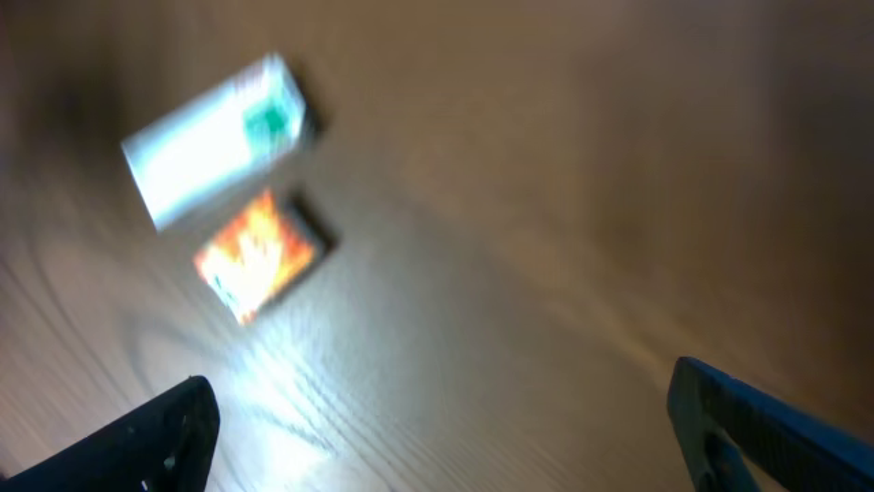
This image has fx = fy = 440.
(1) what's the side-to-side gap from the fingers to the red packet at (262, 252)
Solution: 111 millimeters left.
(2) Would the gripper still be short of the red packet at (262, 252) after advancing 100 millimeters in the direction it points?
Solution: Yep.
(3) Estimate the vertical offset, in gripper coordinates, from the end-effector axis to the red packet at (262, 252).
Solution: 52 millimeters down.
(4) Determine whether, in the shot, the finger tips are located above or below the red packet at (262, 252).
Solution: Below.
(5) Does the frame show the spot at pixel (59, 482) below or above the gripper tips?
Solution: Below.
